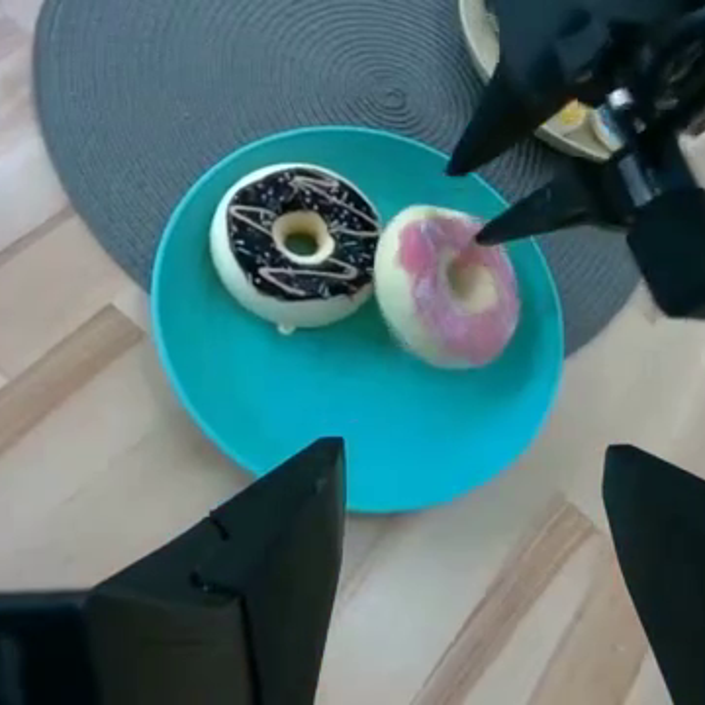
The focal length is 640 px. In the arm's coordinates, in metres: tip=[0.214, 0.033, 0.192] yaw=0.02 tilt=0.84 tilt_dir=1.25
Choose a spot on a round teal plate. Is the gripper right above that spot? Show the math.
Round teal plate: pixel (286, 420)
Going straight down, the gripper lands at: (298, 578)
Gap right in the picture ≈ -0.012 m
Gap up in the picture ≈ 0.066 m
Picture right, in the arm's axes = (cos(yaw), sin(yaw)) = (cos(0.02), sin(0.02)) = (1.000, 0.020)
Picture up, in the arm's axes = (-sin(yaw), cos(yaw)) = (-0.020, 1.000)
Move = gap right × picture right + gap up × picture up = -0.012 × (1.000, 0.020) + 0.066 × (-0.020, 1.000) = (-0.013, 0.066) m
Target = tip + move = (0.214, 0.033) + (-0.013, 0.066) = (0.201, 0.099) m
Distance to move = √((-0.013)² + 0.066²) = 0.067 m
Lined up (within 0.02 m)? 0.067 ≥ 0.02, so no
